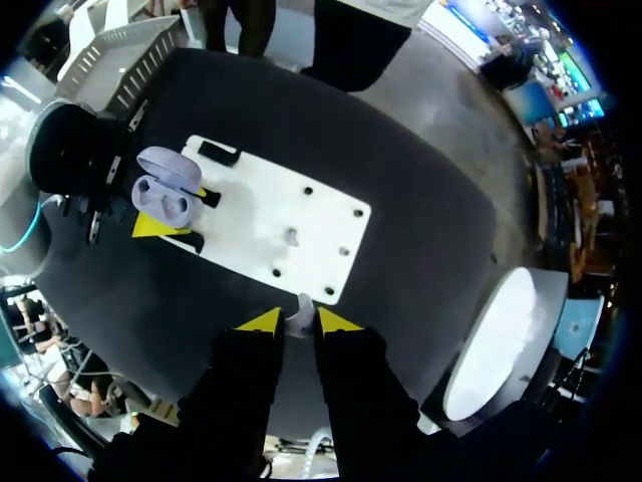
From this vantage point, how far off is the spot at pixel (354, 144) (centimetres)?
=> 31.1 centimetres
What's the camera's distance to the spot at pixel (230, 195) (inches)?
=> 10.8 inches
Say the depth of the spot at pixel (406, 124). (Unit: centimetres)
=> 110.4 centimetres
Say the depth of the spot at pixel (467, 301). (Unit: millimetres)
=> 364 millimetres
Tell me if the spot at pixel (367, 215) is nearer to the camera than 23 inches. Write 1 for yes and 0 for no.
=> 1
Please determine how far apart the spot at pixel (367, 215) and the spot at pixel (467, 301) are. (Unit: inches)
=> 13.0 inches
